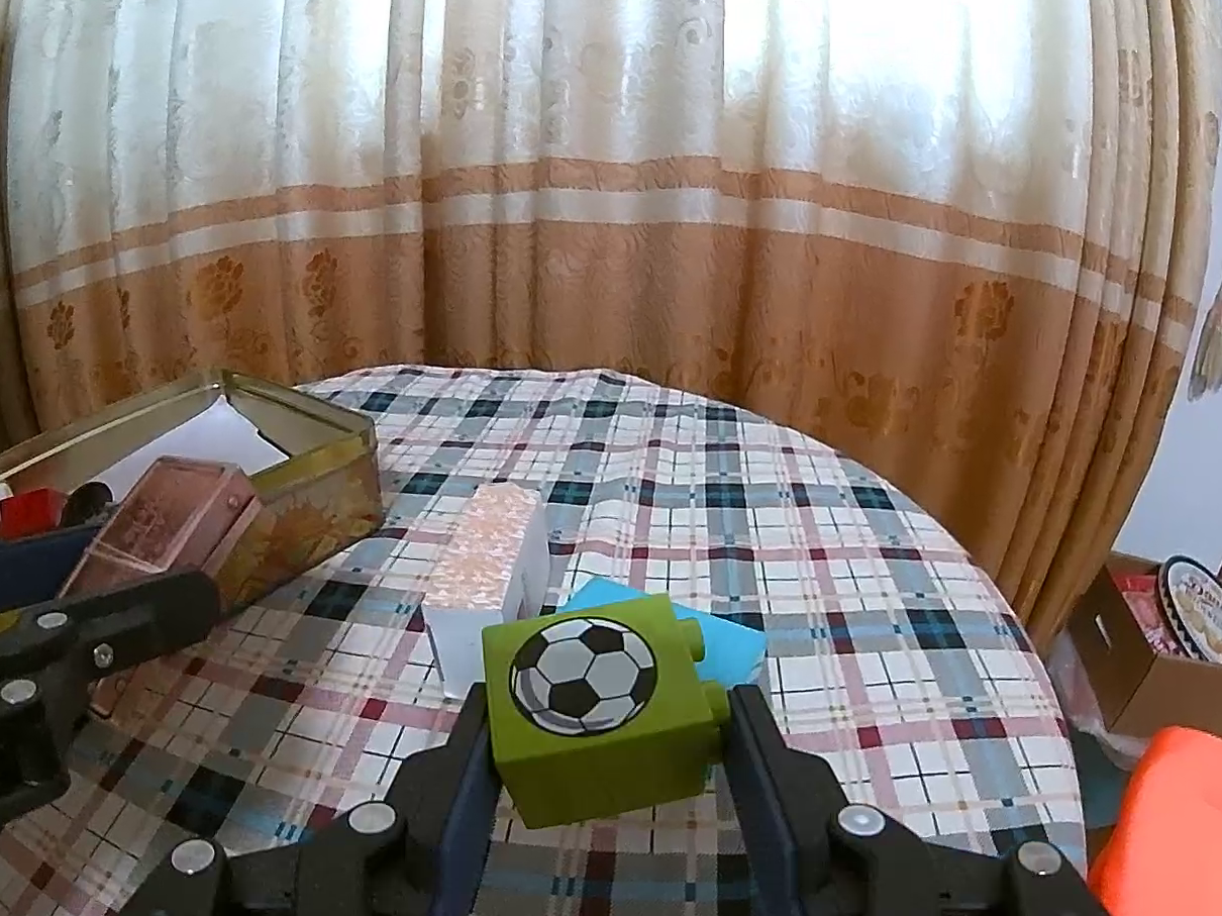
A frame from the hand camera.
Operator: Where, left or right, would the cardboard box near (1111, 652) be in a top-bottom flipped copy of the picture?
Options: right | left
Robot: right
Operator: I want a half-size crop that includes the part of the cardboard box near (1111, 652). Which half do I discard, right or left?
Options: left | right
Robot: left
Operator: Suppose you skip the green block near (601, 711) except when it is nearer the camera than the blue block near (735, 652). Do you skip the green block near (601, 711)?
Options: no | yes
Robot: no
